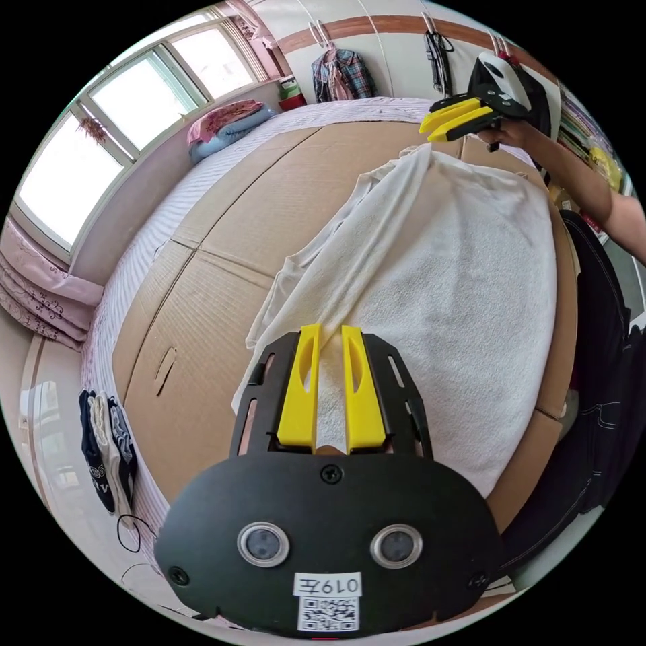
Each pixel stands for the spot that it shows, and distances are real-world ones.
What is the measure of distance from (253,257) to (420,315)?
42.3cm

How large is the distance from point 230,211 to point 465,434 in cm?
93.4

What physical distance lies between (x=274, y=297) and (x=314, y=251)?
134mm

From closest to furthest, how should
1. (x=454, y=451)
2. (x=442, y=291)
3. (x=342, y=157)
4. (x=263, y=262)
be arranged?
(x=454, y=451)
(x=442, y=291)
(x=263, y=262)
(x=342, y=157)

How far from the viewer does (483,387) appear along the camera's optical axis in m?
0.23

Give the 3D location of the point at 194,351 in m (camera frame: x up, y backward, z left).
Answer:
(-0.064, -0.420, 0.342)

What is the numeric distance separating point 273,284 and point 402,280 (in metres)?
0.27

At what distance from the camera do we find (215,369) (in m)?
0.38

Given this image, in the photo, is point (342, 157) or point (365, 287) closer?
point (365, 287)

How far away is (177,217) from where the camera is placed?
0.89 meters

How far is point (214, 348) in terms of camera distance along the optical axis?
0.40 m

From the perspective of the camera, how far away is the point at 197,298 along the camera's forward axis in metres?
0.48

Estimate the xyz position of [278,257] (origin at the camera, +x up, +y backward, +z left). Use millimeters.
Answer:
(169, -431, 113)

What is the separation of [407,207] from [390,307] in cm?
26.1

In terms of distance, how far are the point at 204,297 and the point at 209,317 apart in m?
0.08

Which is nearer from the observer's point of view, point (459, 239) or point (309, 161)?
point (459, 239)

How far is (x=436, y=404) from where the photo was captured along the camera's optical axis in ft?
0.79

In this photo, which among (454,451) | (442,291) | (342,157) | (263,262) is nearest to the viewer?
(454,451)

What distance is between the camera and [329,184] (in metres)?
0.48

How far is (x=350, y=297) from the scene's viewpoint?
1.088ft

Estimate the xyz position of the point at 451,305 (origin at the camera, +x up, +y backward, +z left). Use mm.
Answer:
(36, -280, -215)

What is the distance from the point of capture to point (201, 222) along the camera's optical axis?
658 millimetres

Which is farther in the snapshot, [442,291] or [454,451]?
[442,291]
